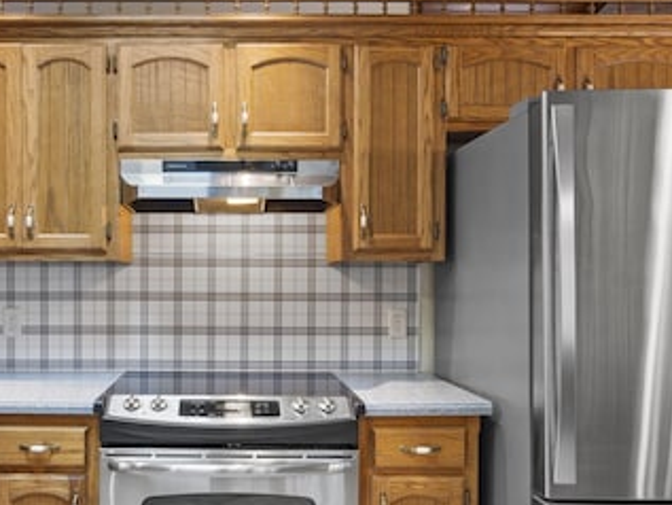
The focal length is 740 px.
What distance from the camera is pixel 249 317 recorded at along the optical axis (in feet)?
9.87

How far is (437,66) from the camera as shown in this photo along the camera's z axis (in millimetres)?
2761

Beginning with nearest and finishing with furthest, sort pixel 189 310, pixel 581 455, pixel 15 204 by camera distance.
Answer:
pixel 581 455 → pixel 15 204 → pixel 189 310

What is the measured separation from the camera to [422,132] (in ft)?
8.99

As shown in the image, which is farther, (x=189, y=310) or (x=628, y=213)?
(x=189, y=310)

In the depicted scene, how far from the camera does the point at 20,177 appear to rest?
253cm

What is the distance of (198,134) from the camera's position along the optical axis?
2623 mm

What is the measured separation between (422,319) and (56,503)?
160cm

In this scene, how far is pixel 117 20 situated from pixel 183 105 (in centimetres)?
37

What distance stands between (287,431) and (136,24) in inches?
59.6

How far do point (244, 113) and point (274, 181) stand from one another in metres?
0.27

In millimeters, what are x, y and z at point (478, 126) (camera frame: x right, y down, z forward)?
(495, -448, 2771)

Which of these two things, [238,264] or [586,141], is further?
[238,264]

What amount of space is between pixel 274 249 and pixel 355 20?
0.93 meters

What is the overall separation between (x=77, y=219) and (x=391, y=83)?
1224 mm

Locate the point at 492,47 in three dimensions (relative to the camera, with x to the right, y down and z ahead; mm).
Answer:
(547, -730, 2792)

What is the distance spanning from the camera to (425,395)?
249 centimetres

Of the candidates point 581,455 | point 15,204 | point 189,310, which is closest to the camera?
point 581,455

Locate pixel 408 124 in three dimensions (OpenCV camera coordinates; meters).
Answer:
(0.25, -0.46, 2.74)

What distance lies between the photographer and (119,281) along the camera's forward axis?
2.94m

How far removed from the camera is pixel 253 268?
3016 millimetres

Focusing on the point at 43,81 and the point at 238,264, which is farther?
the point at 238,264

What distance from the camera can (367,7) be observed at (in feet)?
10.4
